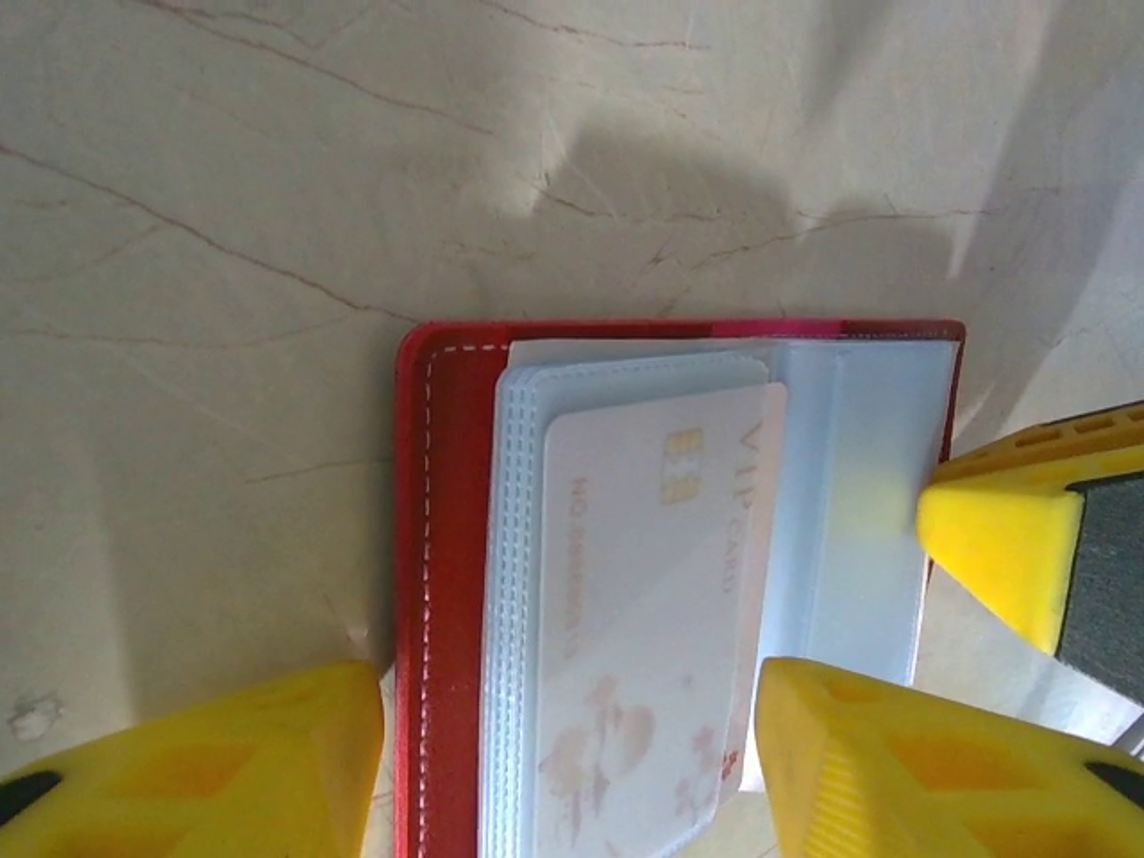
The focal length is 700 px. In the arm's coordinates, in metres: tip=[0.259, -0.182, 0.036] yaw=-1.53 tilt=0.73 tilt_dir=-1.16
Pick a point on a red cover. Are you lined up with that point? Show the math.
Red cover: pixel (451, 361)
Spot straight below the gripper: (535, 675)
Offset right in the image ≈ -0.009 m
Offset up in the image ≈ 0.044 m
Image right, in the arm's axes = (cos(yaw), sin(yaw)) = (cos(-1.53), sin(-1.53)) = (0.041, -0.999)
Image up, in the arm's axes = (-sin(yaw), cos(yaw)) = (0.999, 0.041)
Move = offset right × image right + offset up × image up = -0.009 × (0.041, -0.999) + 0.044 × (0.999, 0.041) = (0.044, 0.011) m
Target = tip + move = (0.259, -0.182) + (0.044, 0.011) = (0.303, -0.171) m
Length of the move = √(0.044² + 0.011²) = 0.045 m
Lined up (within 0.02 m)? 0.045 ≥ 0.02, so no
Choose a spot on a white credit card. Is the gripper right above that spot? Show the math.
White credit card: pixel (656, 501)
Spot straight below the gripper: (535, 675)
Offset right in the image ≈ 0.022 m
Offset up in the image ≈ 0.021 m
Image right, in the arm's axes = (cos(yaw), sin(yaw)) = (cos(-1.53), sin(-1.53)) = (0.041, -0.999)
Image up, in the arm's axes = (-sin(yaw), cos(yaw)) = (0.999, 0.041)
Move = offset right × image right + offset up × image up = 0.022 × (0.041, -0.999) + 0.021 × (0.999, 0.041) = (0.022, -0.021) m
Target = tip + move = (0.259, -0.182) + (0.022, -0.021) = (0.281, -0.203) m
Length of the move = √(0.022² + (-0.021)²) = 0.030 m
Lined up (within 0.02 m)? 0.030 ≥ 0.02, so no
